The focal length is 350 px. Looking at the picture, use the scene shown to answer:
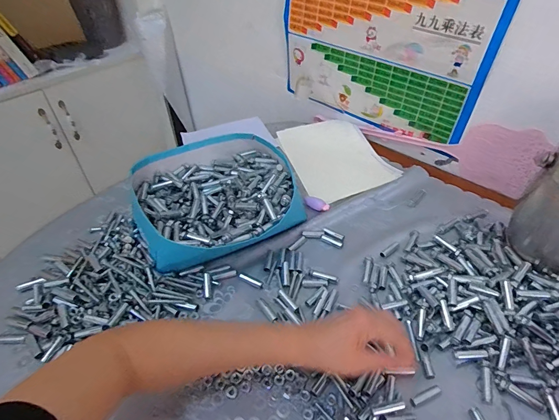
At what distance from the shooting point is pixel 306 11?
775 mm

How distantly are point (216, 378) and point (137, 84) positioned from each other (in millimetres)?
1068

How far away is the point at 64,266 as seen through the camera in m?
0.565

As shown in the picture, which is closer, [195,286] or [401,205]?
[195,286]

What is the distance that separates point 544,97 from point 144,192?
2.350ft

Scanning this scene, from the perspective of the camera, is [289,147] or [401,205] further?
[289,147]

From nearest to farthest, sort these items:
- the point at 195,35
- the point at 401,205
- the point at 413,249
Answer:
the point at 413,249, the point at 401,205, the point at 195,35

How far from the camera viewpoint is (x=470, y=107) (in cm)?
65.9

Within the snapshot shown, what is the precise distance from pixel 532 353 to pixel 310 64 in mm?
715

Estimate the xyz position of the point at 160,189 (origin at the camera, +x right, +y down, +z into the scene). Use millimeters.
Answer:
(-224, -39, 652)

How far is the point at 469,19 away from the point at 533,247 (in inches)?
15.12

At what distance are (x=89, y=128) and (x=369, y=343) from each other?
116.7 centimetres

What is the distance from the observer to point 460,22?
0.591 m

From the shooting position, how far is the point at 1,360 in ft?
1.531

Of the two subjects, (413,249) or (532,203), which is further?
(413,249)

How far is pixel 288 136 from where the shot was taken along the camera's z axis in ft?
2.792

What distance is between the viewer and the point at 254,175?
2.051 ft

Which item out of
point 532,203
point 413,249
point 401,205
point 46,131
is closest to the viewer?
point 532,203

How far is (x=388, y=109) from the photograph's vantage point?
0.779m

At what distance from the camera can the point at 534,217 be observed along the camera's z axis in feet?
1.666

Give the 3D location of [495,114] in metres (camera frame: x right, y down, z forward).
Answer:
(0.399, -0.176, 0.639)

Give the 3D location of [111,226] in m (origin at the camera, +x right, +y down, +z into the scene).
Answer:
(-0.302, 0.030, 0.623)

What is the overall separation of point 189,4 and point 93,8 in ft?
1.090
